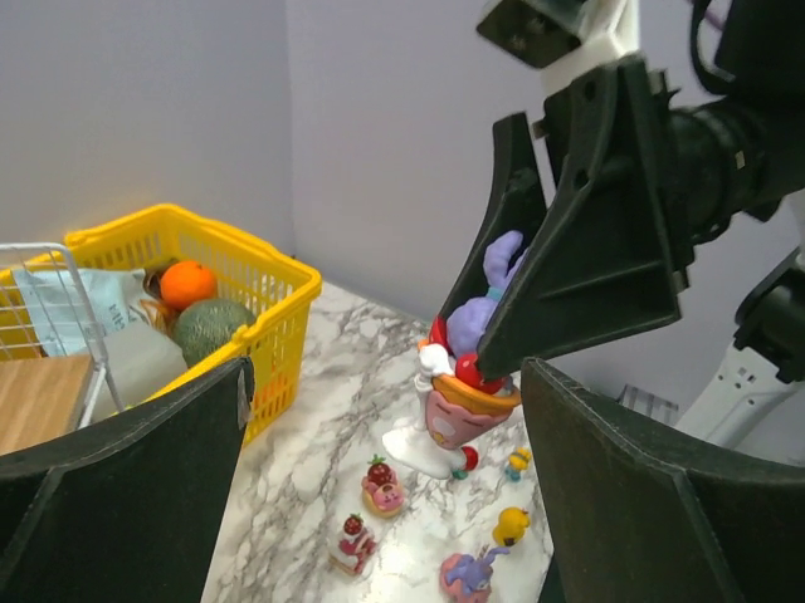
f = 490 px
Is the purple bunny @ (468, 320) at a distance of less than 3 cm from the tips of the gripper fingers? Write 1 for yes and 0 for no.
0
